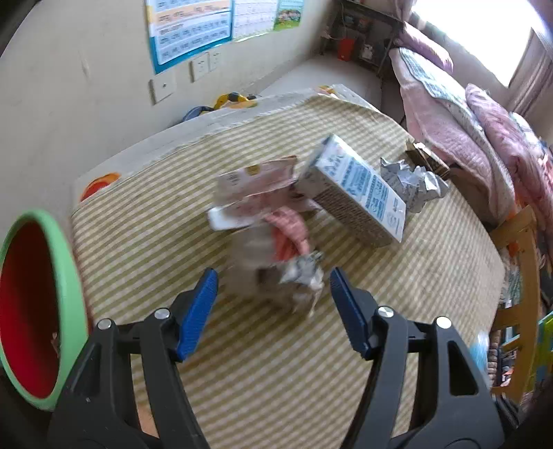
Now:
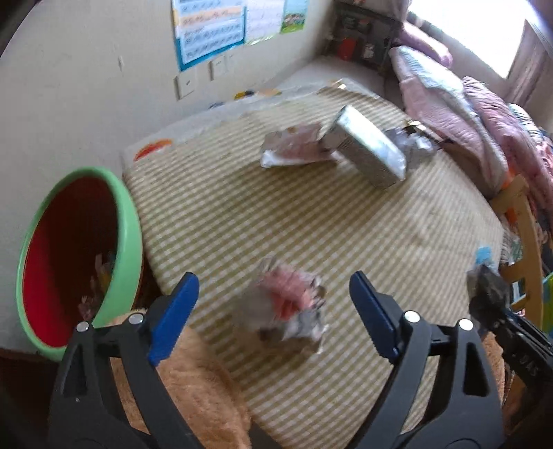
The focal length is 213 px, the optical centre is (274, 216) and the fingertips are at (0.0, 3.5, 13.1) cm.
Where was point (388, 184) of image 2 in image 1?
[381, 245]
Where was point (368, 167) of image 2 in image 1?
[356, 224]
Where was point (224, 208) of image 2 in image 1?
[167, 277]
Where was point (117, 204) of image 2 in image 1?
[54, 261]
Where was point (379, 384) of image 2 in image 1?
out of view
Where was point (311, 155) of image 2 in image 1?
[278, 205]
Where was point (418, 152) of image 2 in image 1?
[423, 196]
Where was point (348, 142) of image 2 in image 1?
[329, 194]
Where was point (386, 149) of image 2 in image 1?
[382, 198]
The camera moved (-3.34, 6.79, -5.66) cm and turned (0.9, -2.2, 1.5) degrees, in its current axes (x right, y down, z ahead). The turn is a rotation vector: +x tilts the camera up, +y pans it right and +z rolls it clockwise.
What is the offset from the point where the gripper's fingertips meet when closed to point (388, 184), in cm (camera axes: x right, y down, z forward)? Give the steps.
Match in image 1: (381, 245)
Lens distortion: too large to triangulate
Depth ≈ 24.0 cm
Right of the camera ≈ 14.4 cm
Down from the camera ≈ -4.0 cm
From the fingertips = (right, down, depth) - fingertips = (14.4, -4.0, 24.0) - (0.0, 3.5, 13.1) = (14.4, -7.5, 10.9) cm
Between the fingers? no
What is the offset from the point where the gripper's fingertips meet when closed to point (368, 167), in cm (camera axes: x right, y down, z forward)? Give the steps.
Match in image 1: (356, 224)
Lens distortion: too large to triangulate
Depth ≈ 23.7 cm
Right of the camera ≈ 11.4 cm
Down from the camera ≈ -6.1 cm
From the fingertips = (right, down, depth) - fingertips = (11.4, -6.1, 23.7) - (0.0, 3.5, 13.1) = (11.4, -9.6, 10.6) cm
Between the fingers? no
